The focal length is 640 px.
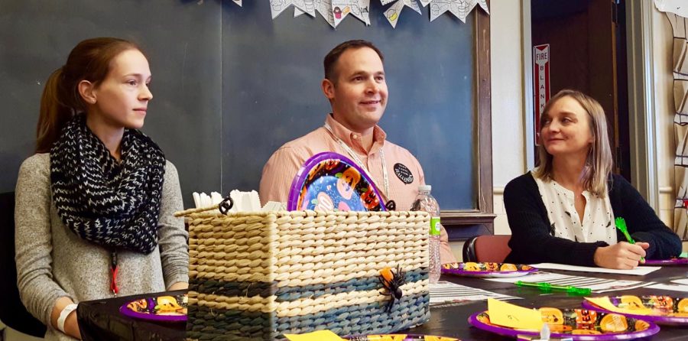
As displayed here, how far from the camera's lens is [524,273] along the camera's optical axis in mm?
1527

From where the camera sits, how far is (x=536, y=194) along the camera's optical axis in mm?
2229

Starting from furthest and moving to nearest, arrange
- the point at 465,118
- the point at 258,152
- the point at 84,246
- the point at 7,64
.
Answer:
the point at 465,118, the point at 258,152, the point at 7,64, the point at 84,246

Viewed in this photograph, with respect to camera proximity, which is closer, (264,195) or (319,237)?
(319,237)

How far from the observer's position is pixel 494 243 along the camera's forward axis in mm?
2271

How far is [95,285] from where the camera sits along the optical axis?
1.66 metres

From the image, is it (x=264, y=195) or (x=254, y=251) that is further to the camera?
(x=264, y=195)

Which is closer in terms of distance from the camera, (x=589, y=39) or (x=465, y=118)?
(x=465, y=118)

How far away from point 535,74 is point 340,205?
4.24 m

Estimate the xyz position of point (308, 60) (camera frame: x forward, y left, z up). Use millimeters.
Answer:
(2697, 151, 466)

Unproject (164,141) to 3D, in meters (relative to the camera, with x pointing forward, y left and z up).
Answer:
(2.31, 0.65, 0.11)

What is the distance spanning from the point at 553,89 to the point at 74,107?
3.82 metres

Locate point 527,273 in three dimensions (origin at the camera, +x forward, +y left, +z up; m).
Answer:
(1.56, -0.45, -0.25)

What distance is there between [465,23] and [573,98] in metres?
1.05

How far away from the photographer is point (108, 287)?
169 cm

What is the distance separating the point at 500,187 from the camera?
3.43m

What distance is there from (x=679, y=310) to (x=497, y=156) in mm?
2546

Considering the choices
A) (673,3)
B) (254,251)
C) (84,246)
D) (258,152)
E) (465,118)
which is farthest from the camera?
(673,3)

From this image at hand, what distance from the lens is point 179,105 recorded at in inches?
92.4

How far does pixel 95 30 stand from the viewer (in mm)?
2186

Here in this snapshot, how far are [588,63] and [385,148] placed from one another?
2.72m

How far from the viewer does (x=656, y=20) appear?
4.29 meters

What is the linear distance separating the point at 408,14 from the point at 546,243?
1.49 m
